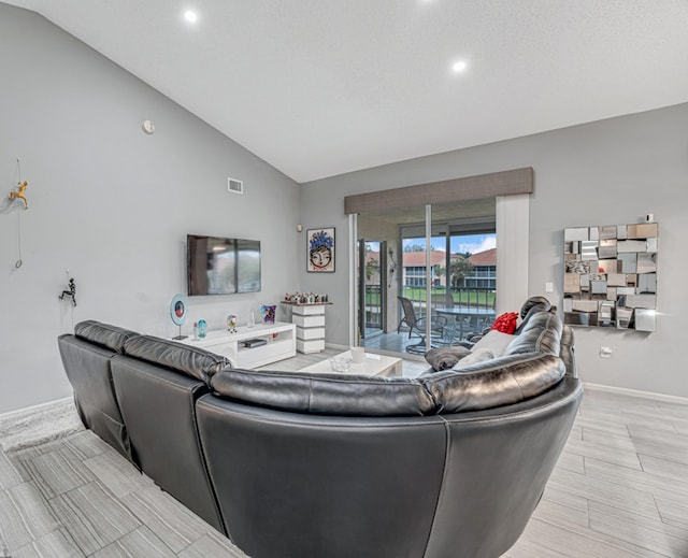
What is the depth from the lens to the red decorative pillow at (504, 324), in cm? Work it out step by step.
Edge pixels: (491, 326), (517, 326)
Physical size across the view ≈ 23.2 cm
Size in the image = 517 - 491 = 26 px
Focal length ≈ 320 px
Distance = focal length · physical size / size in the image = 320 · 23.2 / 26 = 285.5 cm
